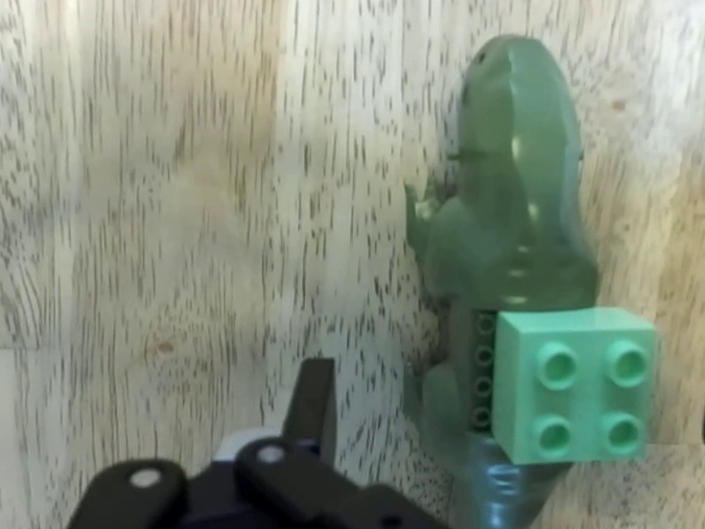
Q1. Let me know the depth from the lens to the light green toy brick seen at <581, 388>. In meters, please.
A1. About 0.15 m

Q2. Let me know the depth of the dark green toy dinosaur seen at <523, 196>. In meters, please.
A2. About 0.16 m

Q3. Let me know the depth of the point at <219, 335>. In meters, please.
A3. About 0.22 m

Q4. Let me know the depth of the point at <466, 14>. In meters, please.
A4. About 0.20 m

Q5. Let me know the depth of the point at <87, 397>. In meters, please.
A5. About 0.22 m

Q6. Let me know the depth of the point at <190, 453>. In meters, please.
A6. About 0.22 m

